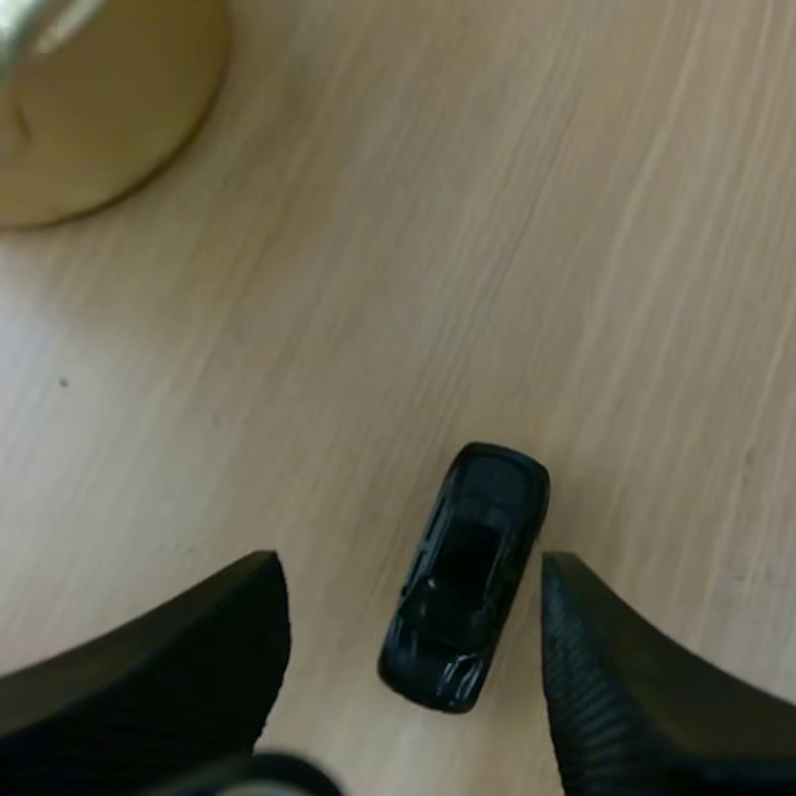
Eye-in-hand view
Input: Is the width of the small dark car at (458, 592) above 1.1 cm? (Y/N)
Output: Y.
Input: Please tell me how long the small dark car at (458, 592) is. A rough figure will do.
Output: About 7 cm.
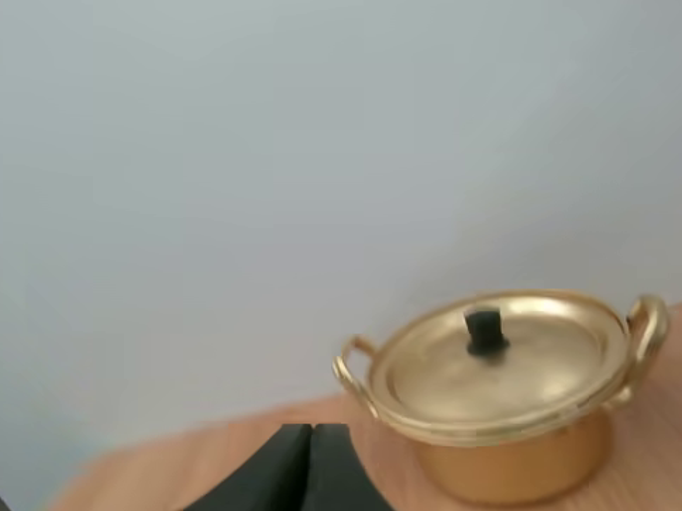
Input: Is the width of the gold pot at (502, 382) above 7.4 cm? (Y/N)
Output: Y.
